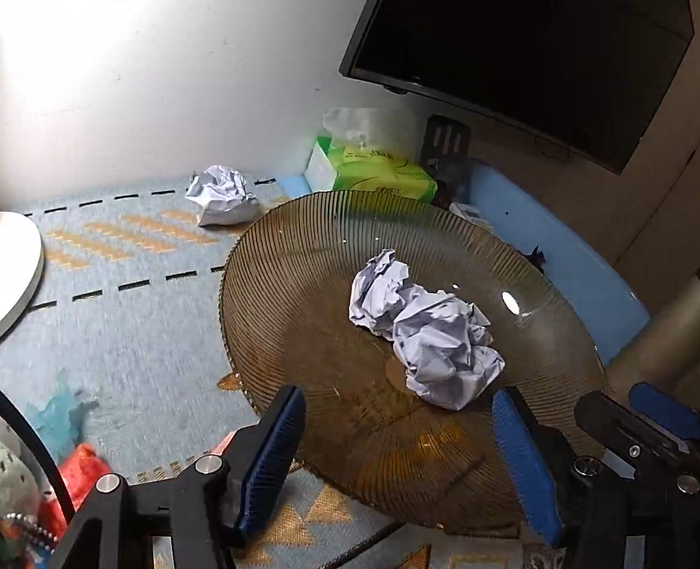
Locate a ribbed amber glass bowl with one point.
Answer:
[256, 269]

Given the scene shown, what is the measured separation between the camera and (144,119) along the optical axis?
29.0 centimetres

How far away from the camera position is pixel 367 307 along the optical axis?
0.860 feet

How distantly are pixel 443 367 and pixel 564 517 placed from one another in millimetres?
166

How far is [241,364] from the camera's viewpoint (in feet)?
0.585

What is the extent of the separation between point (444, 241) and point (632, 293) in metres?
0.265

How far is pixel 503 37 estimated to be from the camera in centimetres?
29.6

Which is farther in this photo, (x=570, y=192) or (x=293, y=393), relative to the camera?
(x=570, y=192)

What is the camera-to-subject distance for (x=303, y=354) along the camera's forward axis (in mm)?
250

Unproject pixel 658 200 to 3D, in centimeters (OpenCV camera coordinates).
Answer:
(178.0, -52.2, 155.8)

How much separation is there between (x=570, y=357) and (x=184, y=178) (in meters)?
0.410

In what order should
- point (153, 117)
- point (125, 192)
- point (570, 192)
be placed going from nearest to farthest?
point (153, 117) < point (125, 192) < point (570, 192)

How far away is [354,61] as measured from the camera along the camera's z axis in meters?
0.260

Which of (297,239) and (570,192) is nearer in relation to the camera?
(297,239)

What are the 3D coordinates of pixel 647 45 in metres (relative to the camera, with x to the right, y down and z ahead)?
(0.547, -0.476, 0.417)

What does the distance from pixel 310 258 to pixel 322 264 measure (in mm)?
13

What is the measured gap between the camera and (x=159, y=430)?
0.181 meters

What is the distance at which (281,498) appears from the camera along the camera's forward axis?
17.6cm
